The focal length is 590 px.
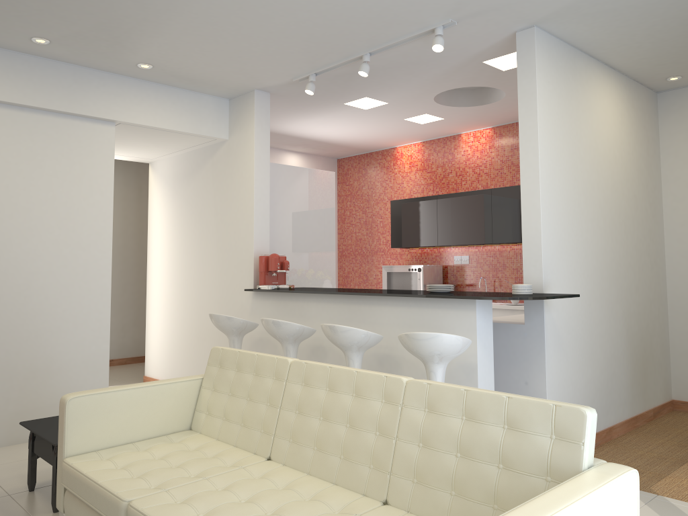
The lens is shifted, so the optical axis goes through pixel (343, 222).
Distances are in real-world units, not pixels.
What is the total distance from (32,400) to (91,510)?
2.57 meters

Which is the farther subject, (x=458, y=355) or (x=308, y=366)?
(x=458, y=355)

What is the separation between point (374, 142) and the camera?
333 inches

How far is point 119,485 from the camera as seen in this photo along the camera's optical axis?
2629 mm

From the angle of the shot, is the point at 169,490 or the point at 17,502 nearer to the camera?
the point at 169,490

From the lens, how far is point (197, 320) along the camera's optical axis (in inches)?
257

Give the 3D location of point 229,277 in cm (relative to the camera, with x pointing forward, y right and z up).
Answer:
(610, -118, -56)

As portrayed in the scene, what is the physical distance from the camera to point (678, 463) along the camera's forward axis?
14.0ft

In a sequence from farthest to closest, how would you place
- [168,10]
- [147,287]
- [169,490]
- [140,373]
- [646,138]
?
[140,373] → [147,287] → [646,138] → [168,10] → [169,490]

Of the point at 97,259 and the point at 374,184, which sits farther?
the point at 374,184

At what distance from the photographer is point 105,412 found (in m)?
3.19

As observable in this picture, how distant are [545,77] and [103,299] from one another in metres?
4.18

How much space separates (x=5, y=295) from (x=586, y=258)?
469 cm

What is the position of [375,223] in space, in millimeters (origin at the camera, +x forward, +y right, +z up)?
(8941, 470, -8)

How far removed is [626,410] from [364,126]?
430cm

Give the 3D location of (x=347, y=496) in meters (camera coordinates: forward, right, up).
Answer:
(2.46, 0.02, -1.13)

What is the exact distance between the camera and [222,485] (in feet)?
8.69

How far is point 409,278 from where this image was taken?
25.6ft

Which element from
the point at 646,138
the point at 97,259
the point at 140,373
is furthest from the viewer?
the point at 140,373

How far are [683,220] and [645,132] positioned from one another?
0.96 meters

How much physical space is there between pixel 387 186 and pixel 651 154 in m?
3.78

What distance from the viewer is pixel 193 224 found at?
6.70 meters

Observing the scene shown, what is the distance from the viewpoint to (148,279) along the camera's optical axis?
24.4 feet
